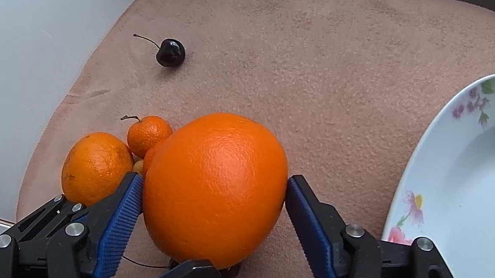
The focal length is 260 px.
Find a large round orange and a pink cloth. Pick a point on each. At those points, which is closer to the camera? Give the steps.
Large round orange: pixel (215, 182), depth ≈ 9.5 cm
Pink cloth: pixel (347, 63), depth ≈ 16.3 cm
Comparison: 9.5 < 16.3
Closer: large round orange
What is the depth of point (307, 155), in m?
0.152
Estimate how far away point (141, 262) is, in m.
0.172
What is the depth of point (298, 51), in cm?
18.8
